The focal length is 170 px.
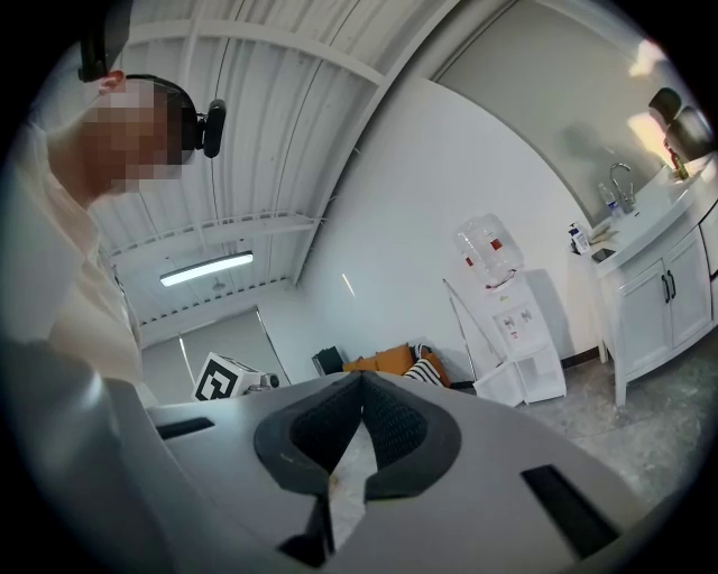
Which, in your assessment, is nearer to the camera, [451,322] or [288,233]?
[451,322]

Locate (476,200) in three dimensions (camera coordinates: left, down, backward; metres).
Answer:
(-0.802, -0.621, -0.989)

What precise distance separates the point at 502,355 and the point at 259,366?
12.623 ft

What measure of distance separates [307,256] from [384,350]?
2.18 metres

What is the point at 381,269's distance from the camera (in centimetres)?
186.7

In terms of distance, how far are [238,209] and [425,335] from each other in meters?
2.54

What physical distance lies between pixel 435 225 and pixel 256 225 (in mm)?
2071

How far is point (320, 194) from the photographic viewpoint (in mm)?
2002

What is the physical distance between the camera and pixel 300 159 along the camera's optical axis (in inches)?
60.49

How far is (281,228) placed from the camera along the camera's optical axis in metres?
2.09

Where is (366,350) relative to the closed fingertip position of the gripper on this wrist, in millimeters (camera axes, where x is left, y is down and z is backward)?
(-68, 926, -2468)

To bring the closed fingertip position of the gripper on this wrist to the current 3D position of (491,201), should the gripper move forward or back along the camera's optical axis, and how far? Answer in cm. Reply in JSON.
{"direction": "forward", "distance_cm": 80.7}

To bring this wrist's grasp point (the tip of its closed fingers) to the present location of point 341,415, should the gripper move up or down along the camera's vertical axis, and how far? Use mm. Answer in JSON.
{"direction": "down", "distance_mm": 19}

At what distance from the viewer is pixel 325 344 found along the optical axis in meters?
3.51

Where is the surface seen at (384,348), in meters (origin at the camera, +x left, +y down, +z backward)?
(-0.296, 0.816, -2.223)

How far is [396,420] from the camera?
72 mm

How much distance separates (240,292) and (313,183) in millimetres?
2719

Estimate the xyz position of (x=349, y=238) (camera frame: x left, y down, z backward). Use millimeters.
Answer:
(166, -641, -2127)

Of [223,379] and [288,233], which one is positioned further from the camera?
[288,233]

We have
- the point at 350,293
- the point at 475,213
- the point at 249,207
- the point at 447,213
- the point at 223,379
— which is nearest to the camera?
the point at 223,379

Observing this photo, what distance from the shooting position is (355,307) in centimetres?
246.8

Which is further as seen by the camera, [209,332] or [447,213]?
[209,332]

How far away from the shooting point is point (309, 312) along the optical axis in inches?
144.76

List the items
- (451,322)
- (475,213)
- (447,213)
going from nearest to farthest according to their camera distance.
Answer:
(475,213), (447,213), (451,322)

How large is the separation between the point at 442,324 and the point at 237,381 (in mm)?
1618

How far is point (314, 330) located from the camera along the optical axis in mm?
3557

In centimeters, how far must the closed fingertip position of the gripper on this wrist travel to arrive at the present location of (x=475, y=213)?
136.0
